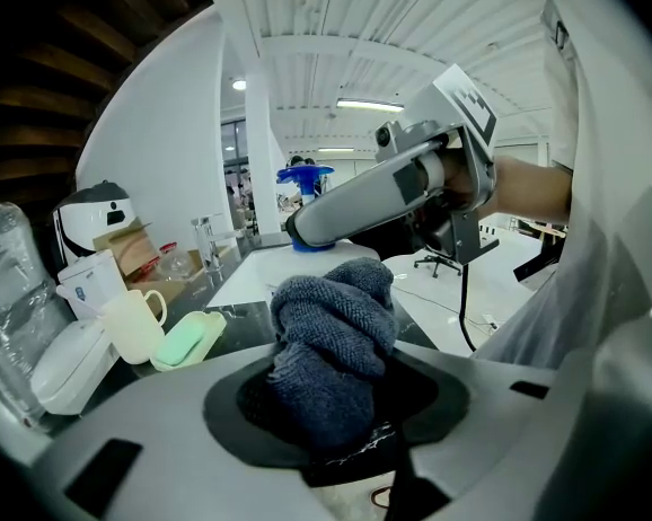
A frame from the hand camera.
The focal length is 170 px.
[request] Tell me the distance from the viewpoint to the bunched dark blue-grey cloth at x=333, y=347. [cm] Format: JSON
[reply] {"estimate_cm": 6.7}
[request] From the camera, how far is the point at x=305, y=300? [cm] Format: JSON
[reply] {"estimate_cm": 7.6}
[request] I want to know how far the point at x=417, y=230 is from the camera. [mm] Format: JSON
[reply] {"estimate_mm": 147}
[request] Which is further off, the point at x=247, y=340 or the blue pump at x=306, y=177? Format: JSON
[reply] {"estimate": "point at x=247, y=340"}
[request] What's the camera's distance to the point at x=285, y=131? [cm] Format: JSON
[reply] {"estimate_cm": 363.1}
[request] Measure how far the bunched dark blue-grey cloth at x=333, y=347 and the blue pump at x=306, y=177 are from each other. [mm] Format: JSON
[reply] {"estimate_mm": 94}
